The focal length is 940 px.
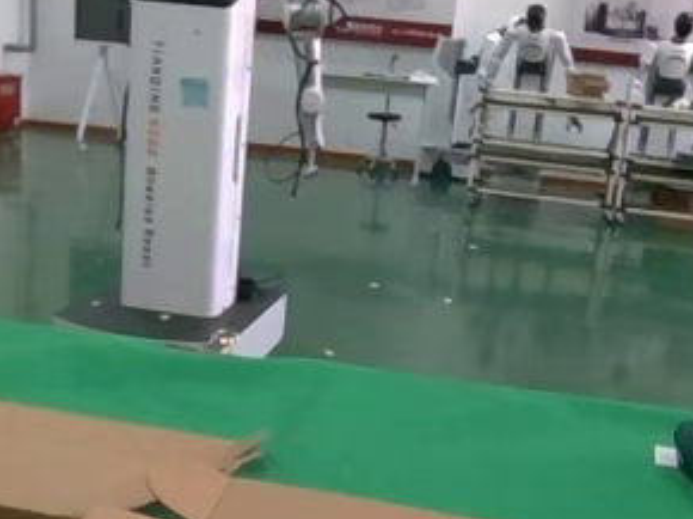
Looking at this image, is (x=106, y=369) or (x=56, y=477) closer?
(x=56, y=477)

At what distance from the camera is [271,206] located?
18.337ft

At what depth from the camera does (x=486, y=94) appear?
6.439 metres

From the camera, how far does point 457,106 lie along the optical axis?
6733mm

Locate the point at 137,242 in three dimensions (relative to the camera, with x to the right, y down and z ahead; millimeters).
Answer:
(-581, -43, 2615)

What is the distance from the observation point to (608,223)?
6.099 m

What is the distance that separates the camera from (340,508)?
0.449 meters

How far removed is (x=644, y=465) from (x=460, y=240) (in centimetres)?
456.7

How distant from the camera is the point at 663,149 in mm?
6291

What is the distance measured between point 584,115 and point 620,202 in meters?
0.626

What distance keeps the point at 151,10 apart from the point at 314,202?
335.2 centimetres

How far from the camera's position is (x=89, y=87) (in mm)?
7103

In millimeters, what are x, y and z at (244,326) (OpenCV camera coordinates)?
(-283, 190, 2606)

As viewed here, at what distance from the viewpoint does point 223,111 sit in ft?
8.288

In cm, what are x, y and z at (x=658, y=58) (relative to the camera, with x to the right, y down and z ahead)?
(205.4, -131.3, 630.2)

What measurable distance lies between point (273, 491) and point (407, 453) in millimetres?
217

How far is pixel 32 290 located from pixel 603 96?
164.58 inches

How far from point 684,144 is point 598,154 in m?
0.558

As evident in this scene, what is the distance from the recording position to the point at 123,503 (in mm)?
446
